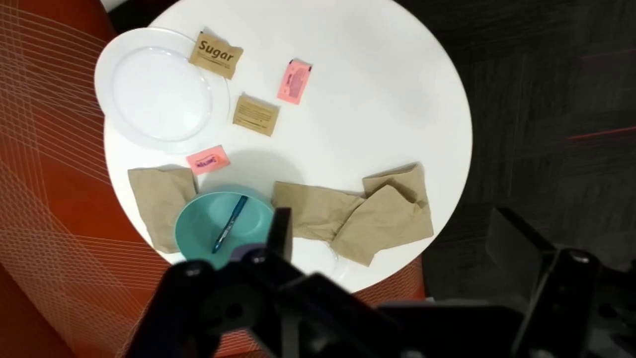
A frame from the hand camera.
If the bowl located at 191,219 must leave the photo by the nearest side, which way does it travel, left or right?
=> Left.
Of two statements, 'the bowl located at 191,219 is left of the centre' and 'the bowl located at 191,219 is right of the centre', which is true, the first or the second?
=> The first.
